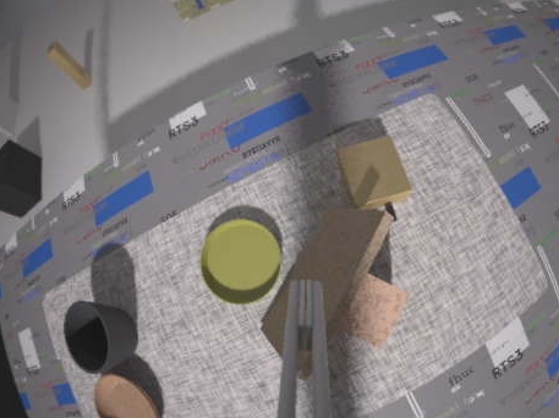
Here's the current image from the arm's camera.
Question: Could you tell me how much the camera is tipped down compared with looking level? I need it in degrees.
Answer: Roughly 72°

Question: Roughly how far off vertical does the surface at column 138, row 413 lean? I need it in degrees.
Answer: Roughly 90°

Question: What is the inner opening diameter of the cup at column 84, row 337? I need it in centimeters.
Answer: Roughly 8.0 centimetres

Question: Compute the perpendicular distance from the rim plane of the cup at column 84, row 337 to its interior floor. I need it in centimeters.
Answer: Roughly 6.2 centimetres

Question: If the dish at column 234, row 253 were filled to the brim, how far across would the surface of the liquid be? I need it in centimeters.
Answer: Roughly 9.0 centimetres

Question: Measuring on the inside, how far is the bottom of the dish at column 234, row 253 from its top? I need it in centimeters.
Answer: Roughly 1.2 centimetres

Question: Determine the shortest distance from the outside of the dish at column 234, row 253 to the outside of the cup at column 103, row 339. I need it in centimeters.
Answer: Roughly 12.2 centimetres

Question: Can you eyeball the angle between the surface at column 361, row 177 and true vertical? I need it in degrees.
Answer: Roughly 90°

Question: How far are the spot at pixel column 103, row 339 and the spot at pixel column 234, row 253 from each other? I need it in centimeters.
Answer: Roughly 23.5 centimetres

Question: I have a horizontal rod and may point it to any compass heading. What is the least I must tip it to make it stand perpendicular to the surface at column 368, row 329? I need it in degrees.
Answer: Roughly 90°

